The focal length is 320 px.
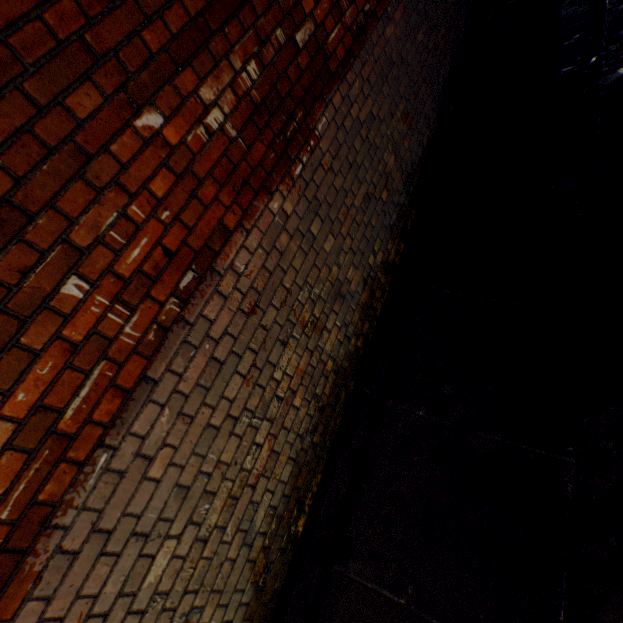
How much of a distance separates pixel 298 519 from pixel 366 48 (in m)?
3.78

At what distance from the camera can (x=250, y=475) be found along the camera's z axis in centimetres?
197

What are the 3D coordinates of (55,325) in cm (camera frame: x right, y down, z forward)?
(-96, 5, 120)

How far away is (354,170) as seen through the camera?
2649 mm

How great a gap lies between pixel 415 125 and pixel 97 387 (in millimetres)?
3748

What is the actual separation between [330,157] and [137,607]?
2860 mm

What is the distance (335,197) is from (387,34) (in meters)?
1.81

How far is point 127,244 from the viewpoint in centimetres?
138

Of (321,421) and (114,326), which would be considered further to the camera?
(321,421)

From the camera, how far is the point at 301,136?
2.16 metres

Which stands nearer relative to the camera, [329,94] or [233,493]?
[233,493]

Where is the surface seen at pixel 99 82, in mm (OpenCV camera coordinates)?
(-810, -875, 1227)

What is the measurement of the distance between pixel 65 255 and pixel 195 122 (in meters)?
0.88

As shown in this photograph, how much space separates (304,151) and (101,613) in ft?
8.76

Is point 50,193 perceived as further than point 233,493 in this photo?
No

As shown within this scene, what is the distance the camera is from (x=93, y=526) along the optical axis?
135cm

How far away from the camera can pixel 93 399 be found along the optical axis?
1.32m

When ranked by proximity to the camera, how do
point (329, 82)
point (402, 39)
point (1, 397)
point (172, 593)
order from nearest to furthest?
point (1, 397)
point (172, 593)
point (329, 82)
point (402, 39)

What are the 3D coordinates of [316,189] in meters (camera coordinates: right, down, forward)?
(0.04, -0.88, 2.30)

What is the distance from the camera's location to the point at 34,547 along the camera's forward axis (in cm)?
120

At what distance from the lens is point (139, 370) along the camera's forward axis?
145 cm

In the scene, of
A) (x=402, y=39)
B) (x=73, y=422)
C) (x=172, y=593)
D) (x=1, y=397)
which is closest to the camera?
(x=1, y=397)

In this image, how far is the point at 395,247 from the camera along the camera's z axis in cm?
324
